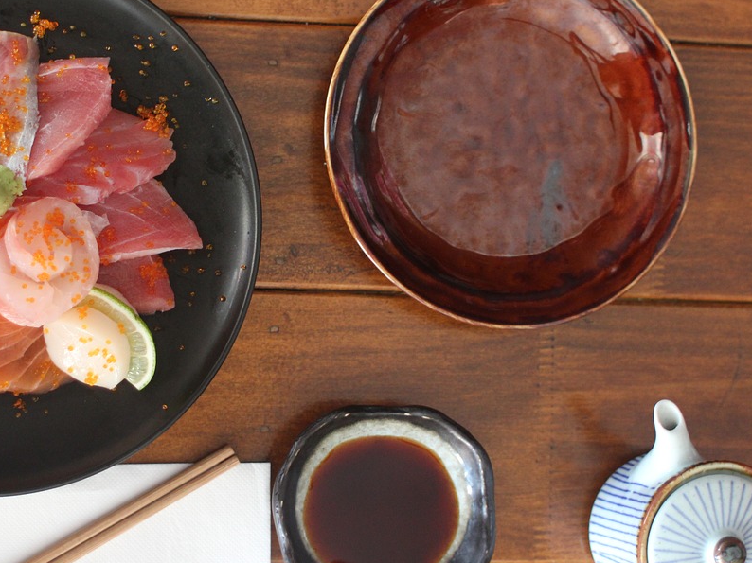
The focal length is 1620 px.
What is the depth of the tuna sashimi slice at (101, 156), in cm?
69.2
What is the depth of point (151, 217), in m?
0.691
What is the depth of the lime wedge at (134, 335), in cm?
68.9
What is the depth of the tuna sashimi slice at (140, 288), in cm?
69.9
